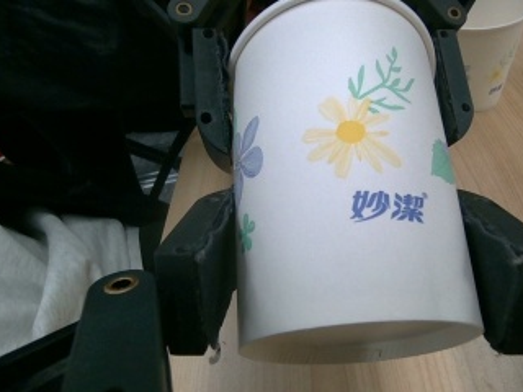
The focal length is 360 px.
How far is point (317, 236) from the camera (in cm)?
6.6
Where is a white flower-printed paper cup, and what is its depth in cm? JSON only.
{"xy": [350, 188], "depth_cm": 6.8}
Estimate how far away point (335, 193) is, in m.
0.068
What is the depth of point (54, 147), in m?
0.335
